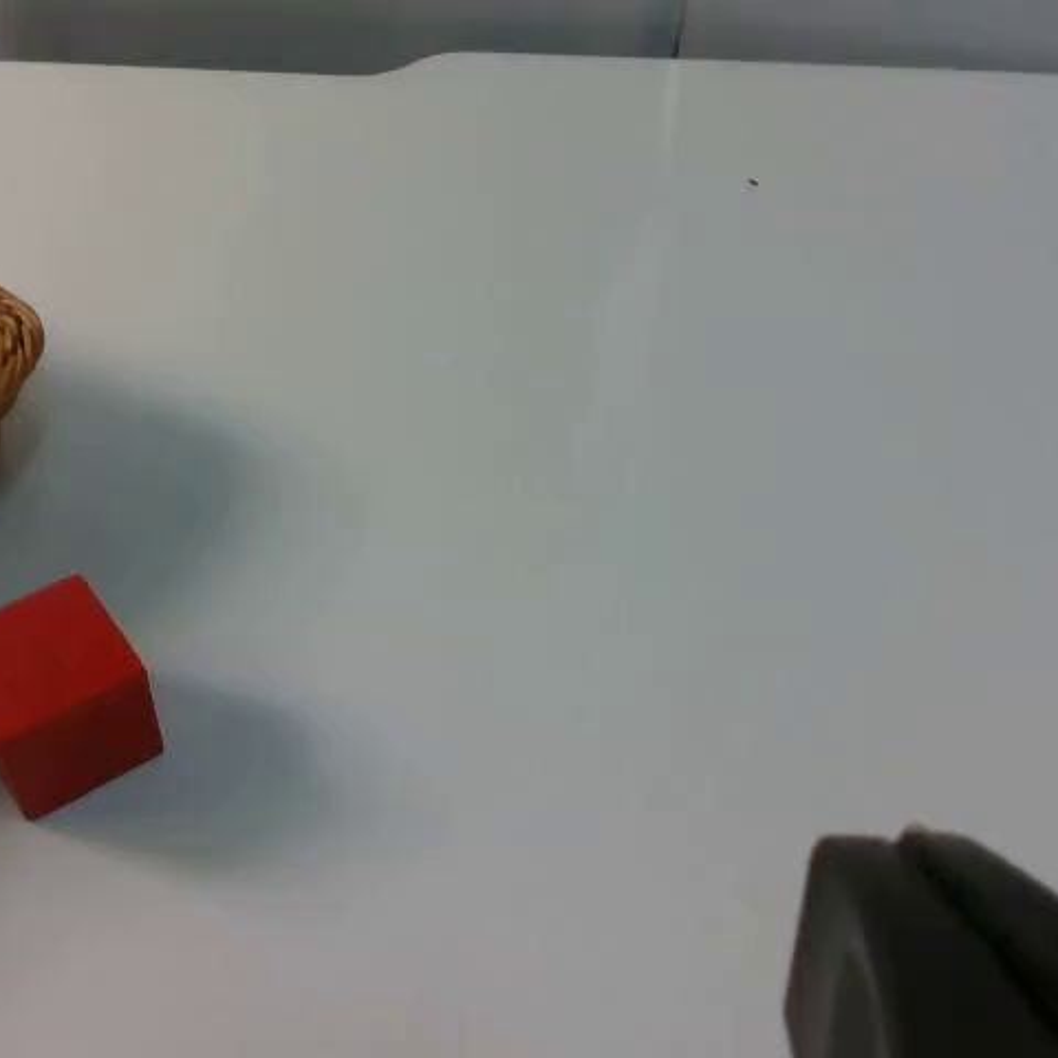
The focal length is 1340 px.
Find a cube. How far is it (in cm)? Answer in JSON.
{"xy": [51, 695], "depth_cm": 41.1}
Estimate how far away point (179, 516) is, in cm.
53.1
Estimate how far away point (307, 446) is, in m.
0.556
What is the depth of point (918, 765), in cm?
45.2
